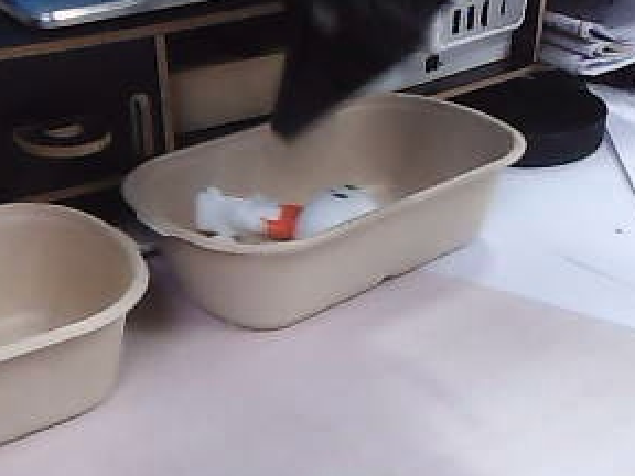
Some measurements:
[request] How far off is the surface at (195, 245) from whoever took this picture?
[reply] approximately 39.0 centimetres
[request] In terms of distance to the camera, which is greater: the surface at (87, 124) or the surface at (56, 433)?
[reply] the surface at (87, 124)
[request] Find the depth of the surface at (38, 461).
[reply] approximately 34.2 centimetres
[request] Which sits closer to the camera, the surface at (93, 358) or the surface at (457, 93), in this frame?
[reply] the surface at (93, 358)
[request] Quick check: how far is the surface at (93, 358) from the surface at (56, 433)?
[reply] approximately 3.3 centimetres
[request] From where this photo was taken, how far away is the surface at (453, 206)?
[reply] approximately 44.4 centimetres
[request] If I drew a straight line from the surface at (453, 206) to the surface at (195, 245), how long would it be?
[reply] approximately 12.1 centimetres
